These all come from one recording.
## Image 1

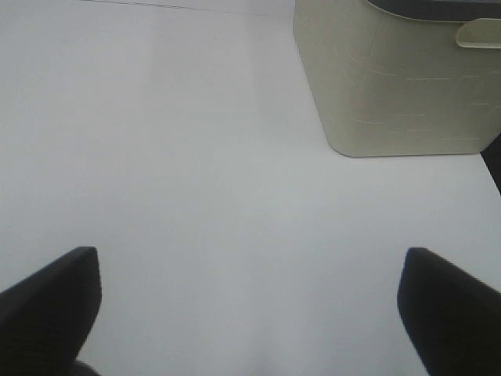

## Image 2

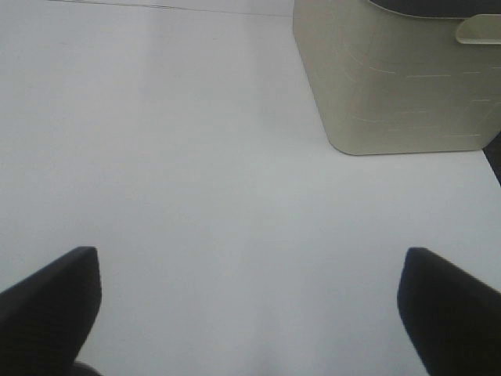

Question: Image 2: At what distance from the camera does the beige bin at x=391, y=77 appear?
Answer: The beige bin at x=391, y=77 sits 37.4 cm from the camera.

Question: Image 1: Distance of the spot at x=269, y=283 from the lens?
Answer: The spot at x=269, y=283 lies at roughly 35.0 cm from the camera.

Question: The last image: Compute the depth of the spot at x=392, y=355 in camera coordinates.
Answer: The distance between the lens and the spot at x=392, y=355 is 31.6 cm.

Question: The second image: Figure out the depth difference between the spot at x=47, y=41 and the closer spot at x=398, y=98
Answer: The depth gap between the spot at x=398, y=98 and the farther spot at x=47, y=41 is 17.6 cm.

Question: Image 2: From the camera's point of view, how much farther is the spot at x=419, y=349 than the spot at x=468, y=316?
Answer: Along the depth axis, the spot at x=419, y=349 lies beyond the spot at x=468, y=316 by 2.1 cm.

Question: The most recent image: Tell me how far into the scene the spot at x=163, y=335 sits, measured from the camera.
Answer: From the lens, the spot at x=163, y=335 is about 31.8 cm away.

